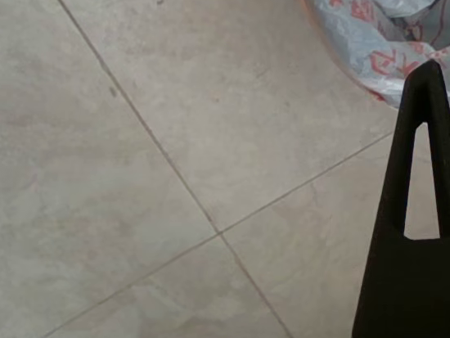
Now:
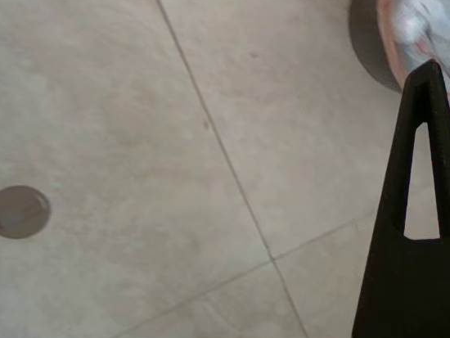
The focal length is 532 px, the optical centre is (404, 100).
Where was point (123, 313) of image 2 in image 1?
[54, 309]
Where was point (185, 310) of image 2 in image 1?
[125, 297]
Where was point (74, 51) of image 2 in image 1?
out of view
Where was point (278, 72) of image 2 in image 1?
[194, 19]
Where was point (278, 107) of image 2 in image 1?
[200, 62]
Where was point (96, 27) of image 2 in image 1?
out of view
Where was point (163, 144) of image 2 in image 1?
[62, 119]
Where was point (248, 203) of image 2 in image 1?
[180, 175]
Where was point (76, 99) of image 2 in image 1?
out of view
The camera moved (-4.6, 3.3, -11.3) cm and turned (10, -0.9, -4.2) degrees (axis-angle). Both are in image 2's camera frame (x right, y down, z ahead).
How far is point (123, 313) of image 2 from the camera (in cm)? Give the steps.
In image 1: (54, 309)
Lens distortion: too large to triangulate
Depth ≈ 63.9 cm
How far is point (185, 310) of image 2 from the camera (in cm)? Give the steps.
In image 1: (125, 297)
Lens distortion: small
Corrected for the turn = (125, 297) rotated by (-10, 0.9, 4.2) degrees = (95, 385)
Shift in x = 95 − 185 = -90 px
Pixels from centre = 95 − 404 = -309 px
Depth = (focal length × move right − pixels from centre × move ahead) ÷ shift = (532 × (-4.6) − (-309) × (-11.3)) ÷ (-90) = (-2447.2 − 3491.7) ÷ (-90) = -5938.9 ÷ (-90) = 66.0 cm
